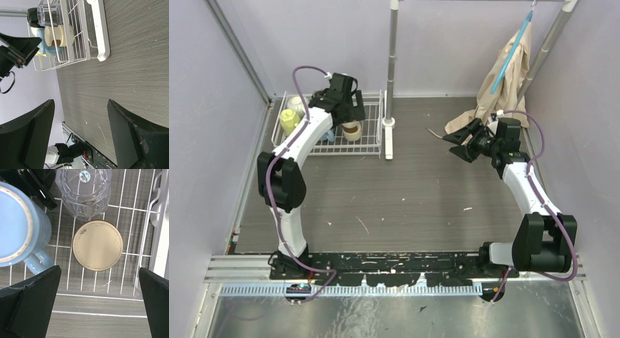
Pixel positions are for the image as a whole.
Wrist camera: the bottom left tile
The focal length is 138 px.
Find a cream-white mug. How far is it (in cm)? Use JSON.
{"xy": [97, 245], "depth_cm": 17.3}
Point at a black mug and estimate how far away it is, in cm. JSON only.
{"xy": [34, 183], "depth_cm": 17.6}
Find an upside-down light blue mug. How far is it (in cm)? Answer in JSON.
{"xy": [10, 221], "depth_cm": 16.2}
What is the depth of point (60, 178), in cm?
15.5
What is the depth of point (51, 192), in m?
0.28
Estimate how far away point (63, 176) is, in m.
0.16
